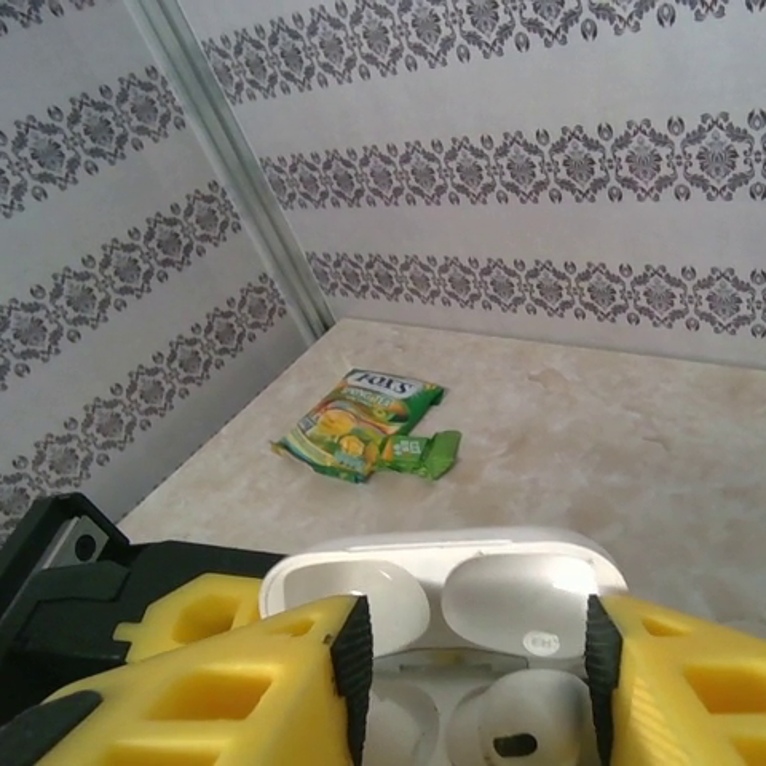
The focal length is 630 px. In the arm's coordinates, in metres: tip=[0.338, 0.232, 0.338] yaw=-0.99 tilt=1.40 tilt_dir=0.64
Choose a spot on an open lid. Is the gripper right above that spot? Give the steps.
Open lid: pixel (446, 576)
Where the gripper would land: (486, 638)
Error right in the picture: about -0.004 m
Error up in the picture: about 0.006 m
Picture right, in the arm's axes = (cos(yaw), sin(yaw)) = (cos(-0.99), sin(-0.99)) = (0.549, -0.836)
Picture up, in the arm's axes = (-sin(yaw), cos(yaw)) = (0.836, 0.549)
Move = error right * picture right + error up * picture up = -0.004 * (0.549, -0.836) + 0.006 * (0.836, 0.549) = (0.003, 0.007) m
New position = tip + move = (0.338, 0.232) + (0.003, 0.007) = (0.341, 0.239) m
Distance to move = sqrt(0.003^2 + 0.007^2) = 0.008 m
Lined up (within 0.02 m)? 0.008 < 0.02, so yes
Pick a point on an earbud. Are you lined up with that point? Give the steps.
Earbud: pixel (517, 722)
Where the gripper would land: (486, 638)
Error right in the picture: about 0.003 m
Error up in the picture: about -0.010 m
Picture right, in the arm's axes = (cos(yaw), sin(yaw)) = (cos(-0.99), sin(-0.99)) = (0.549, -0.836)
Picture up, in the arm's axes = (-sin(yaw), cos(yaw)) = (0.836, 0.549)
Move = error right * picture right + error up * picture up = 0.003 * (0.549, -0.836) + (-0.010) * (0.836, 0.549) = (-0.007, -0.008) m
New position = tip + move = (0.338, 0.232) + (-0.007, -0.008) = (0.331, 0.224) m
Distance to move = sqrt((-0.007)^2 + (-0.008)^2) = 0.011 m
Lined up (within 0.02 m)? 0.011 < 0.02, so yes
